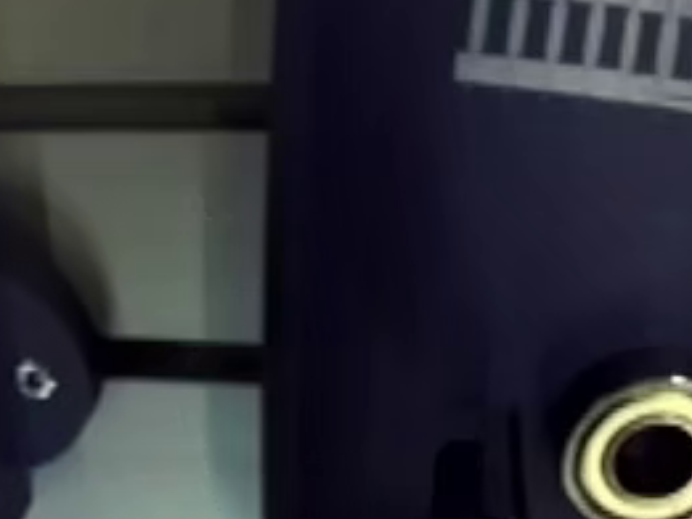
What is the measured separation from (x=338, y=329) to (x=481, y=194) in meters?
0.04

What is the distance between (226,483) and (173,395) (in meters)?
0.02

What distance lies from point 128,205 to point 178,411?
0.04 m

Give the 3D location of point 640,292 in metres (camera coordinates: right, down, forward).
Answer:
(0.051, 0.005, 0.172)

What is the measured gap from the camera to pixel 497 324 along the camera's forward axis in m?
0.18

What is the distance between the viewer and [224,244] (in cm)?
18.3

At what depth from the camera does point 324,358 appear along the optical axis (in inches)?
7.23

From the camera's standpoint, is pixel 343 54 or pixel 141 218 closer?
pixel 343 54

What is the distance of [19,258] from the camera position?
0.18 m

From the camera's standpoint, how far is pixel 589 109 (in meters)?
0.16

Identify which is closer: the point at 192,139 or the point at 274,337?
the point at 274,337

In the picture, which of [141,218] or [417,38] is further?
[141,218]

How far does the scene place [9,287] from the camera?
18.1 cm

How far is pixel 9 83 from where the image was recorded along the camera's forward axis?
0.17 meters

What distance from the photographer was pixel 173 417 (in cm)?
19.9

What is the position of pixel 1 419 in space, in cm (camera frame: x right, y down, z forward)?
(-6.8, 3.0, 19.0)

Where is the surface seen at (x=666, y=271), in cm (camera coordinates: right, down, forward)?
(5.5, 0.2, 17.0)

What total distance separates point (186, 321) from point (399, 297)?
0.136ft

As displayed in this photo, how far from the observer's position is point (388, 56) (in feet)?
0.53

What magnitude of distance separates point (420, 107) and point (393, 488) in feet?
0.25

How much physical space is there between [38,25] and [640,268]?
113 mm
